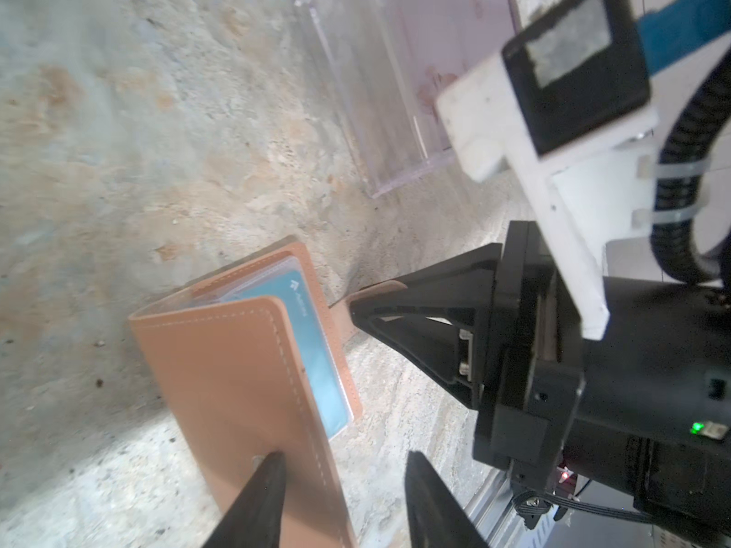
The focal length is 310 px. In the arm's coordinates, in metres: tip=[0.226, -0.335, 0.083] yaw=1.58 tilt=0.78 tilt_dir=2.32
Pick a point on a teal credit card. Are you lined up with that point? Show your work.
Teal credit card: at (288, 288)
Where the gripper would land if it went straight down: (264, 400)
Gap right in the image ≈ 0.010 m
Gap up in the image ≈ 0.051 m
Image right, in the arm's axes = (cos(yaw), sin(yaw)) = (cos(1.58), sin(1.58)) = (-0.009, 1.000)
Image up, in the arm's axes = (-sin(yaw), cos(yaw)) = (-1.000, -0.009)
Move = gap right × image right + gap up × image up = 0.010 × (-0.009, 1.000) + 0.051 × (-1.000, -0.009) = (-0.051, 0.010) m
Goal = tip + move = (0.226, -0.335) + (-0.051, 0.010) = (0.175, -0.325) m
Length of the move = √((-0.051)² + 0.010²) = 0.052 m
Lined up (within 0.02 m)? 0.052 ≥ 0.02, so no
